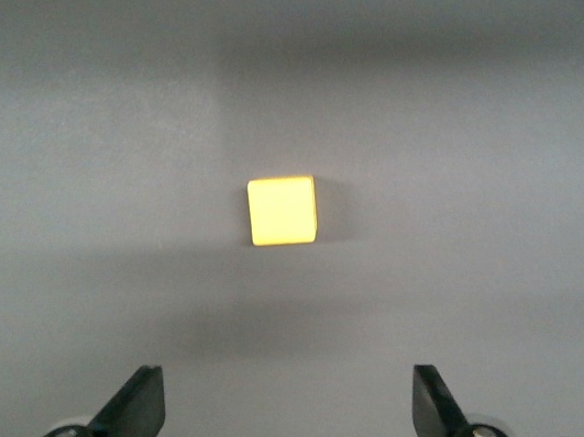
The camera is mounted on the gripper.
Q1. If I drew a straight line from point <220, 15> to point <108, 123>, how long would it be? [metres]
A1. Somewhere around 0.134 m.

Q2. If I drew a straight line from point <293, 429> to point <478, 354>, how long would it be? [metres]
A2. Somewhere around 0.190 m.

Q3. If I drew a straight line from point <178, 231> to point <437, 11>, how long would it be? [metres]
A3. Somewhere around 0.290 m.

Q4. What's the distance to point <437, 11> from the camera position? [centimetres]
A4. About 34.9 cm.

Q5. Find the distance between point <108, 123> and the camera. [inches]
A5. Roughly 14.9 in.

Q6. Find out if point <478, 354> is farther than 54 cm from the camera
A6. Nope

